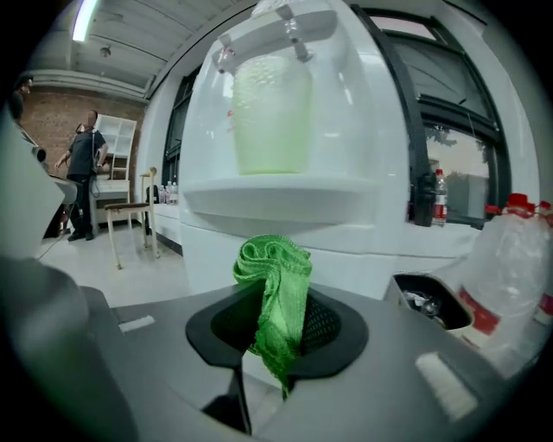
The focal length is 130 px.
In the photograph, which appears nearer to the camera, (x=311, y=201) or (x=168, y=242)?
(x=311, y=201)

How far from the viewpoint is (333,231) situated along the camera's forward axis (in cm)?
9.7

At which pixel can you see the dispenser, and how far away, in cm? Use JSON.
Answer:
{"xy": [346, 130], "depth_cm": 8.8}

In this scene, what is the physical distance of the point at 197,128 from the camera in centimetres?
16.6

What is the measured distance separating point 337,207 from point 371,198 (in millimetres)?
27

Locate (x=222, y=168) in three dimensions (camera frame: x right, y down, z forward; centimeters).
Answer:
(-7.8, -7.2, 16.9)

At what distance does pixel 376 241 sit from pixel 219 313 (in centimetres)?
11.5

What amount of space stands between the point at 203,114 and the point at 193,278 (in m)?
0.289

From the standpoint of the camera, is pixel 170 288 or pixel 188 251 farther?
pixel 170 288

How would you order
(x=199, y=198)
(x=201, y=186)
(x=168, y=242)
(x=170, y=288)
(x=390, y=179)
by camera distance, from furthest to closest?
(x=168, y=242) → (x=170, y=288) → (x=199, y=198) → (x=201, y=186) → (x=390, y=179)

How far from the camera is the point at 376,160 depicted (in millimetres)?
79

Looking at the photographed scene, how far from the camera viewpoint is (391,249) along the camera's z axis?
0.082 metres

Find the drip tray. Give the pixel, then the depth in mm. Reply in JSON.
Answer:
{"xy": [276, 201], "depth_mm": 93}

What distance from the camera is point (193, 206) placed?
0.518ft

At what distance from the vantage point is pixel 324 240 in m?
0.101

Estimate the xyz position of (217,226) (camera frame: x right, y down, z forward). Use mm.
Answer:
(-72, 8, 146)

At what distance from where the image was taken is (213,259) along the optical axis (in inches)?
6.31

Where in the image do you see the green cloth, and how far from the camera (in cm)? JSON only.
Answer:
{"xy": [276, 294], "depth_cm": 9.0}

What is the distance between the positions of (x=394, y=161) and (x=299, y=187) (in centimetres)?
7.7

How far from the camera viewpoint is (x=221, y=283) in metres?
0.163
